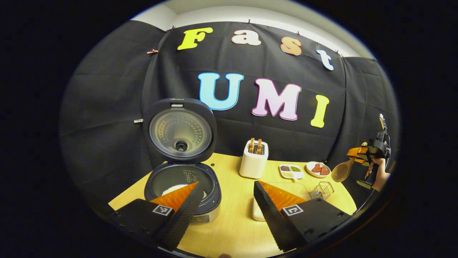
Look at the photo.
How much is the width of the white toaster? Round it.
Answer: ~12 centimetres.
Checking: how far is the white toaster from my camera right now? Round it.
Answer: ~53 centimetres.
